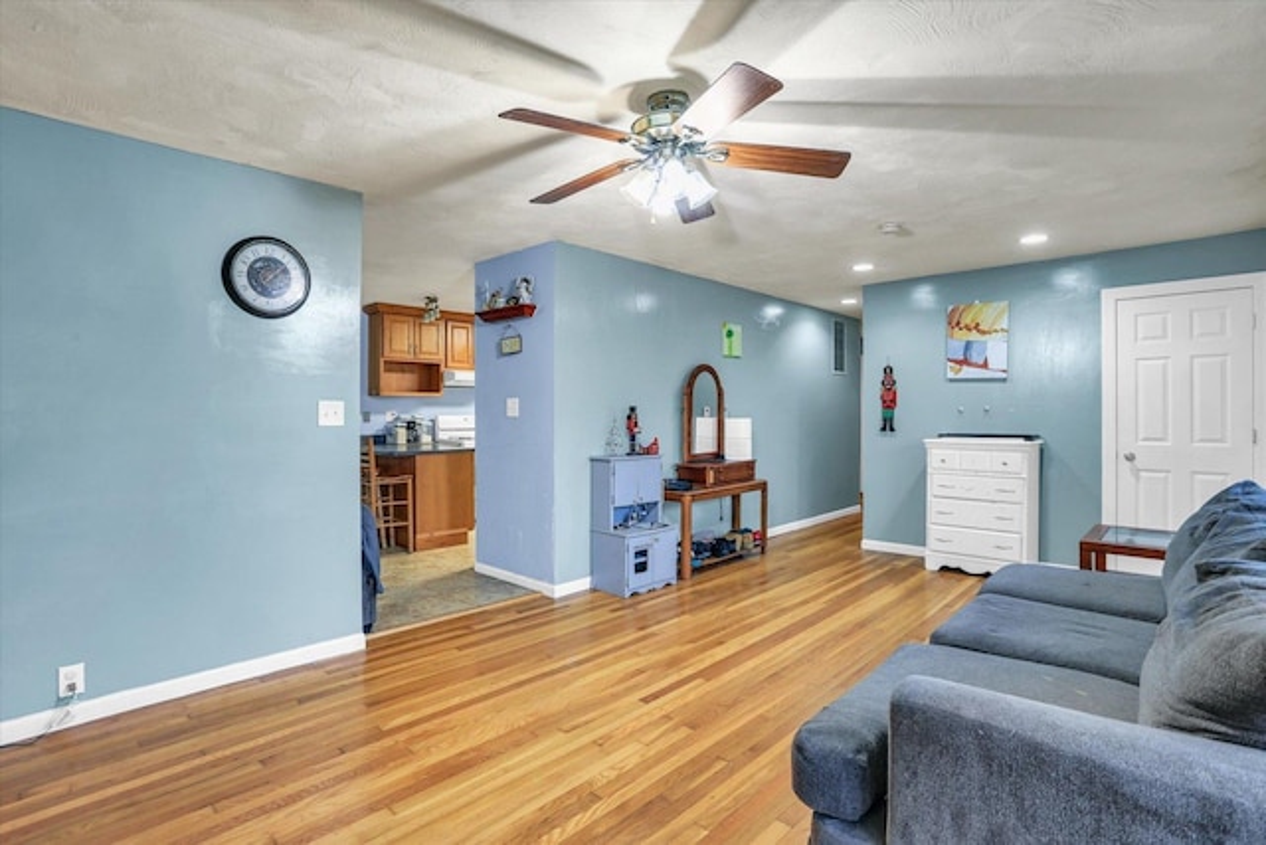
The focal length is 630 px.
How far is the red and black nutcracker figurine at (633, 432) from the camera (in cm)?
467.2
